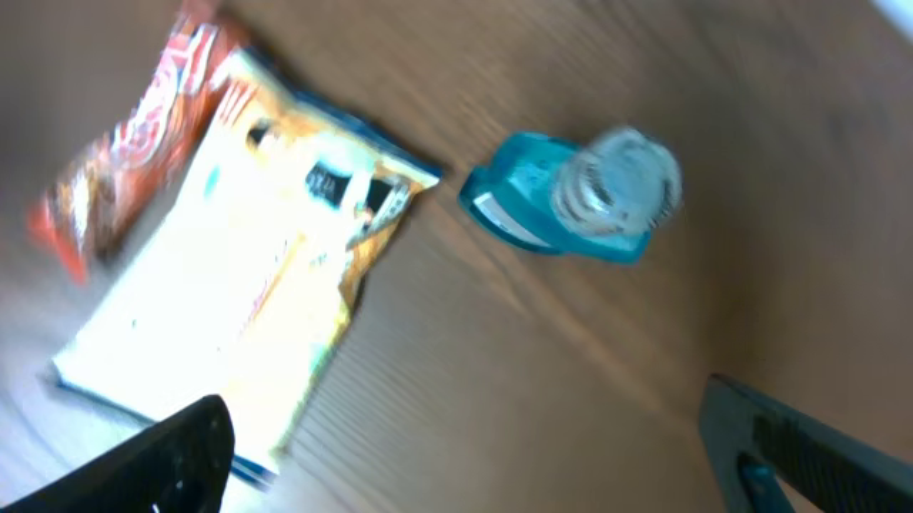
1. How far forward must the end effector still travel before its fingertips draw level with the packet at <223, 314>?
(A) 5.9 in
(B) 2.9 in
A
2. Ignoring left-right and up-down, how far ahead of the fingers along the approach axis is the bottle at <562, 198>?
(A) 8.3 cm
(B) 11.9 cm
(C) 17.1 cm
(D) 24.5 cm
A
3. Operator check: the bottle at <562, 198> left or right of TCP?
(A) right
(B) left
A
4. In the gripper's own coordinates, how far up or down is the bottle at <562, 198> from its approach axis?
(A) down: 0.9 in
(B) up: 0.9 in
B
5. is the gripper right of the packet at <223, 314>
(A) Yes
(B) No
A
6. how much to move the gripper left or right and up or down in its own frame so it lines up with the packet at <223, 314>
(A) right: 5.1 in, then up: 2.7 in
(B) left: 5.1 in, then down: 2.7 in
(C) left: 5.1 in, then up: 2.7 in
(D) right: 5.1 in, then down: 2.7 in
B
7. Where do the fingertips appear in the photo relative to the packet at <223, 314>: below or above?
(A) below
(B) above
A
